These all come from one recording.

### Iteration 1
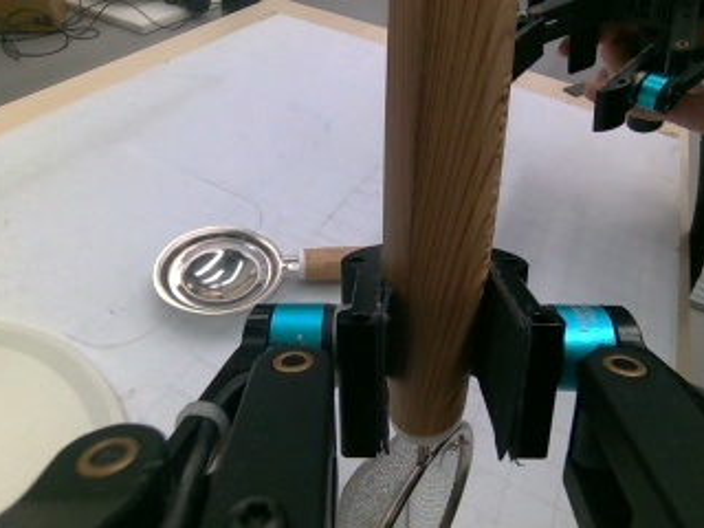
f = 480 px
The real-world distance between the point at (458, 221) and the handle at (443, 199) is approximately 0.5 centimetres.
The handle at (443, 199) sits 7.9 centimetres from the camera.
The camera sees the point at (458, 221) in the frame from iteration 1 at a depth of 8.1 centimetres.

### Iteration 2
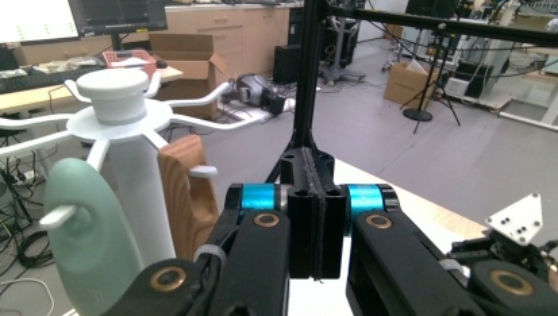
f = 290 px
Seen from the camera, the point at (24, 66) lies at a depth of 141.9 centimetres.

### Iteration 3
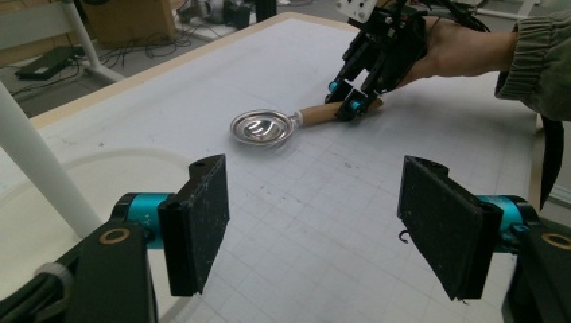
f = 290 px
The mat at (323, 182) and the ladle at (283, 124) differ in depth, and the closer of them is the mat.
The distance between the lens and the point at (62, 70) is 183.3 centimetres.
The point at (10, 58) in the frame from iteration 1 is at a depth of 176.0 centimetres.
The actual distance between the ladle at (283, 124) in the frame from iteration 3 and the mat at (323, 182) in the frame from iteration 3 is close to 9.3 centimetres.
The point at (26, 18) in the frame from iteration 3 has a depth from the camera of 142.3 centimetres.
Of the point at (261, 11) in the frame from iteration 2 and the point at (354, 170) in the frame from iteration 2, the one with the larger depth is the point at (261, 11) in the frame from iteration 2.
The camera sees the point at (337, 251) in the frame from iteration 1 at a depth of 28.8 centimetres.
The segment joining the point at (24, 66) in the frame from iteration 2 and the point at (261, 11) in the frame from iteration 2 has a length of 217.4 centimetres.
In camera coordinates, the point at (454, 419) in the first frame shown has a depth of 10.3 centimetres.
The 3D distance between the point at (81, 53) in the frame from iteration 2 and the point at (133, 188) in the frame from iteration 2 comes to 201.0 centimetres.
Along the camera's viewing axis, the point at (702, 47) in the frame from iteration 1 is 22.5 centimetres out.
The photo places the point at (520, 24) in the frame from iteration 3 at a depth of 31.8 centimetres.
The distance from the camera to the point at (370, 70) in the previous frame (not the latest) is 406.7 centimetres.
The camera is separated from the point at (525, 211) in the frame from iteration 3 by 7.3 centimetres.
